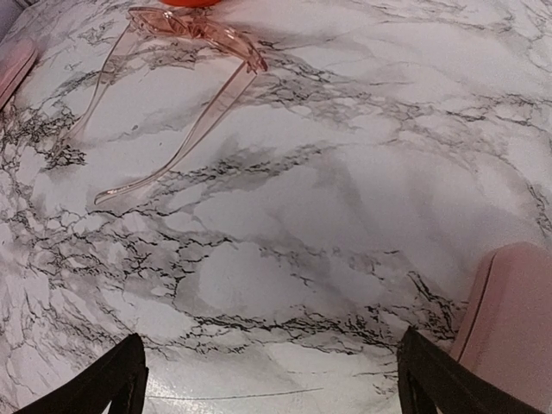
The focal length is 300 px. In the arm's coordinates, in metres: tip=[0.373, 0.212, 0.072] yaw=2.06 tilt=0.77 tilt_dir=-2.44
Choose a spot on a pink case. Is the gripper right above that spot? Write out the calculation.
Pink case: pixel (503, 344)
Where the gripper would land: (294, 332)
Error right in the picture ≈ 0.103 m
Error up in the picture ≈ -0.012 m
Picture right, in the arm's axes = (cos(yaw), sin(yaw)) = (cos(2.06), sin(2.06)) = (-0.470, 0.883)
Picture up, in the arm's axes = (-sin(yaw), cos(yaw)) = (-0.883, -0.470)
Move = error right × picture right + error up × picture up = 0.103 × (-0.470, 0.883) + (-0.012) × (-0.883, -0.470) = (-0.038, 0.097) m
Target = tip + move = (0.373, 0.212) + (-0.038, 0.097) = (0.335, 0.309) m
Length of the move = √((-0.038)² + 0.097²) = 0.104 m
Lined up (within 0.02 m)? 0.104 ≥ 0.02, so no
